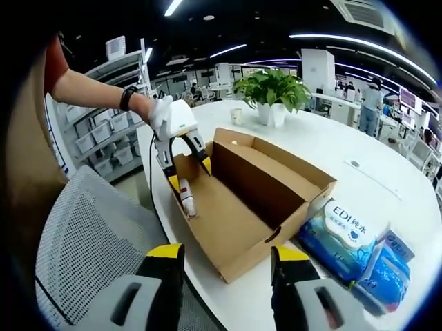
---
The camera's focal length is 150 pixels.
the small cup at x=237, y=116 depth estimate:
737 millimeters.
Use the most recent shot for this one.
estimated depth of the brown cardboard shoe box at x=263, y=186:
267 millimeters.
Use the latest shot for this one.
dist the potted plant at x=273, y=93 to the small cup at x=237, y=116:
264 millimeters.
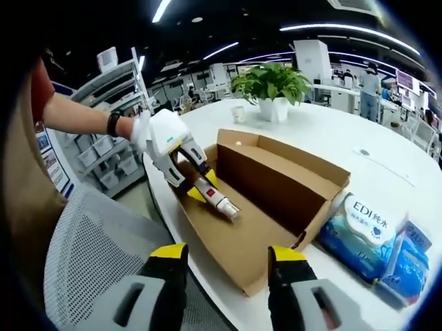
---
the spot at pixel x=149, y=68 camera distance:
3307 millimeters.
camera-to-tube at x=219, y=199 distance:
269 millimeters.
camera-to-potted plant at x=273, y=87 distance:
483 millimeters.
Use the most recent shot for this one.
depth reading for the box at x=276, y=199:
253 millimeters.
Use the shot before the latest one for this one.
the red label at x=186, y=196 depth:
313 millimeters.
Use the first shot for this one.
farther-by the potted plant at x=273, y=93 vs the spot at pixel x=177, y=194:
176 millimeters.
